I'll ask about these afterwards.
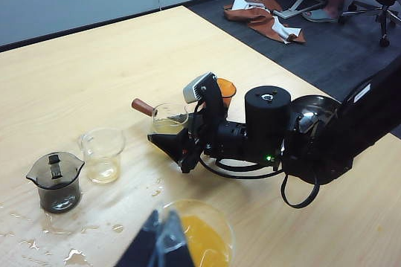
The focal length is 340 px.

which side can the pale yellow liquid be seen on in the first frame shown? Left.
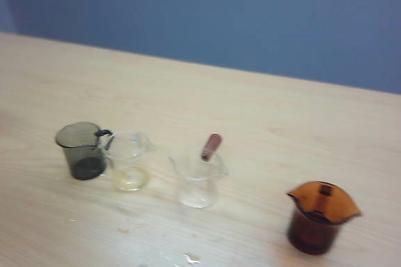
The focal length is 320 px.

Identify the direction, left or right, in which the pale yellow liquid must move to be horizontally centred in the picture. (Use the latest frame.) Right.
